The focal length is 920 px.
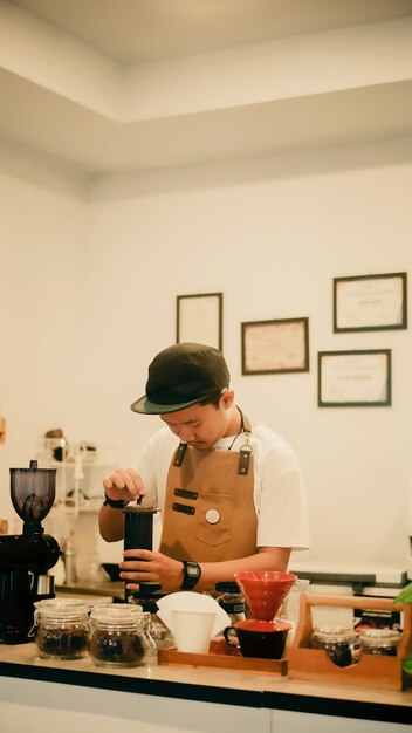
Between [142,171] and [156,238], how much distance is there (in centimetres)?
42

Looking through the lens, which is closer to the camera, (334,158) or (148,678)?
(148,678)

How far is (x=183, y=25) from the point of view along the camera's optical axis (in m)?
4.27

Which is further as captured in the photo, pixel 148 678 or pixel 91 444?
pixel 91 444

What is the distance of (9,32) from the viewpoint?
13.5 feet

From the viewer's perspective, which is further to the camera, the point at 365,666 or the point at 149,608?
the point at 149,608

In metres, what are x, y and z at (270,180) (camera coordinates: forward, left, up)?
(5.12, -0.36, 1.03)

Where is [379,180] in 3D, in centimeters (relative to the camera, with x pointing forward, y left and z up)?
(484, -92, 98)

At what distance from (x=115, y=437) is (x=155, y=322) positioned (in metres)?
0.71

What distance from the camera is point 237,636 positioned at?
7.26ft

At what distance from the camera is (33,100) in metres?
4.42

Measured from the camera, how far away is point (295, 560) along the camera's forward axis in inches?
188

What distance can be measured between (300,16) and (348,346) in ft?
5.41

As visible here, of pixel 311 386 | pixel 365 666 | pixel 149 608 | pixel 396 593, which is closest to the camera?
pixel 365 666

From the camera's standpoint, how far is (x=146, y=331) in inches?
211

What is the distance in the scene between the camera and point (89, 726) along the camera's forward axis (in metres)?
2.10

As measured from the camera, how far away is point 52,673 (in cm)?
215

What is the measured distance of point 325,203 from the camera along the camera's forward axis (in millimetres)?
4961

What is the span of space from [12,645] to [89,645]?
0.35 m

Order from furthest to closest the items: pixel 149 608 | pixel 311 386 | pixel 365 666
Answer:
pixel 311 386, pixel 149 608, pixel 365 666

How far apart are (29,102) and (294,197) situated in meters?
1.51

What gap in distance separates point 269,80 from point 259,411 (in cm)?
173

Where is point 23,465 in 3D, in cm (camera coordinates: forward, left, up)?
(495, 98, -53)
